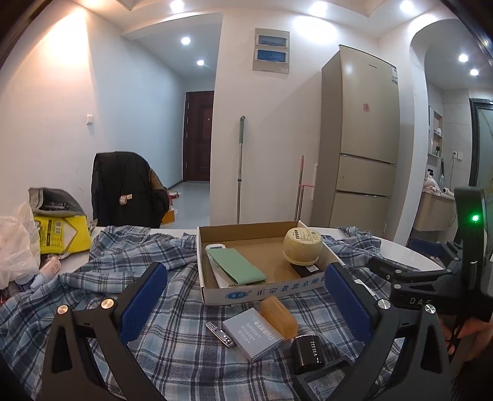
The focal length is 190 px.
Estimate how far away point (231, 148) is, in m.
1.58
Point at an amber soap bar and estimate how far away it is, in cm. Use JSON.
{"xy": [279, 312], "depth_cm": 19.8}
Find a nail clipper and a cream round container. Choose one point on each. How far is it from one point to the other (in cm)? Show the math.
Nail clipper: at (220, 334), depth ≈ 19.6 cm
Cream round container: at (303, 246), depth ≈ 30.6 cm
Offset in the image plane ≈ 15.8 cm
Depth offset = 30.6 - 19.6 = 11.0 cm
Straight-line distance = sqrt(offset in the image plane^2 + depth offset^2) = sqrt(15.8^2 + 11.0^2) = 19.3 cm
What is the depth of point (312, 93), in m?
1.38
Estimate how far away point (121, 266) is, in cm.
27.7
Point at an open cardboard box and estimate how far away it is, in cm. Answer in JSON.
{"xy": [264, 291], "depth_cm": 25.4}
